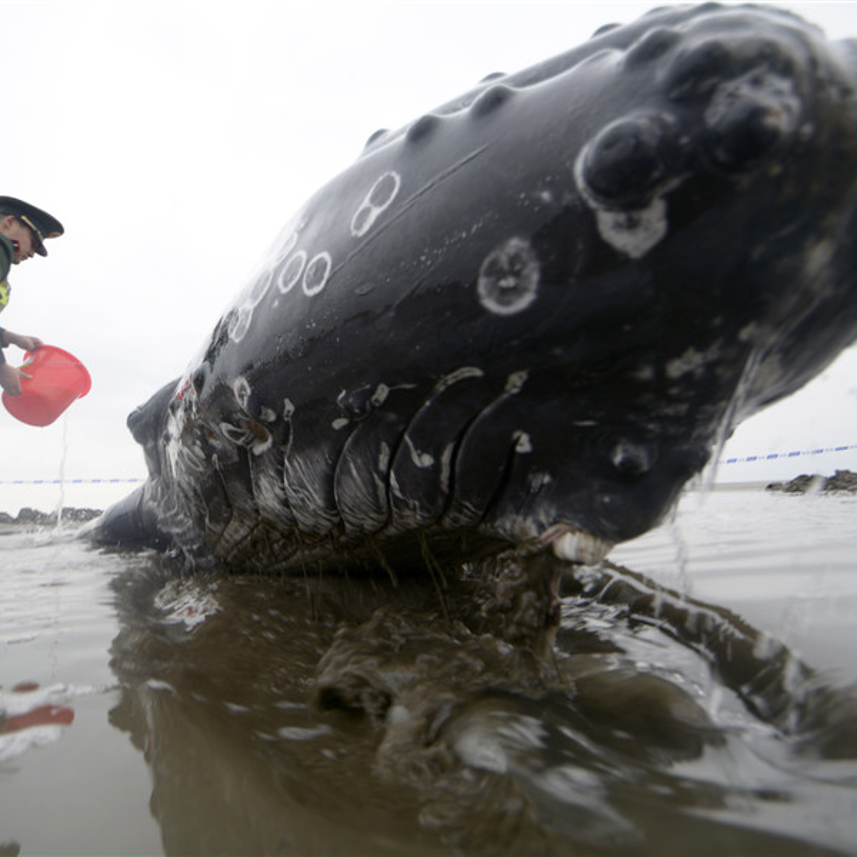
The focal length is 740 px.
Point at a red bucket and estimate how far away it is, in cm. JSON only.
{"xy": [47, 386], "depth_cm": 319.8}
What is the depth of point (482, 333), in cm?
122.3
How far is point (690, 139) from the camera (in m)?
1.083
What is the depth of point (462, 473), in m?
1.317
